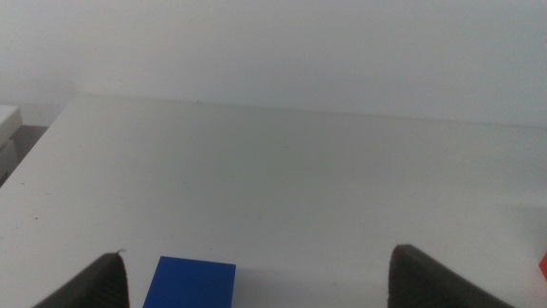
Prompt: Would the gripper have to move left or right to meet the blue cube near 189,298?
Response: Going by the photo, left.

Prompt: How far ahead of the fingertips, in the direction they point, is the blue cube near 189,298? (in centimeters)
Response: 11.1 cm from the fingertips.

